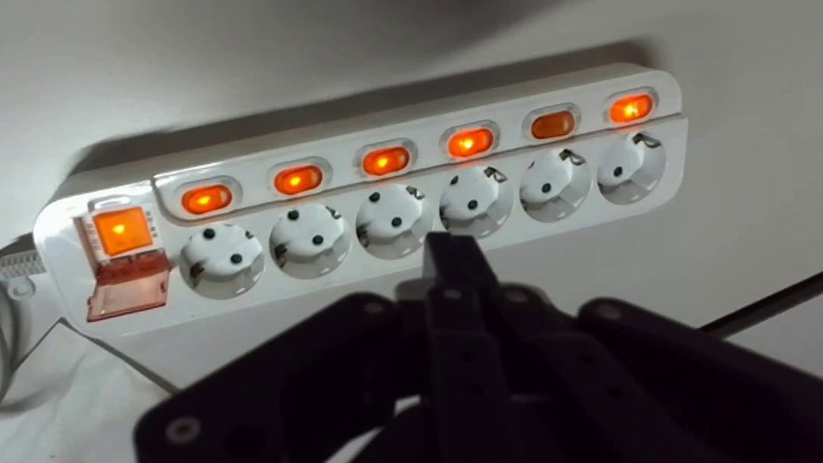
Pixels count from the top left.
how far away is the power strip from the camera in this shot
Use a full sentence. The camera's distance to the power strip comes out to 28.2 cm.
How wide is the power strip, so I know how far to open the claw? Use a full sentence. Edge to edge, the power strip spans 7.8 cm.
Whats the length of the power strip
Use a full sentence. Along its longest axis, the power strip measures 31.6 cm.
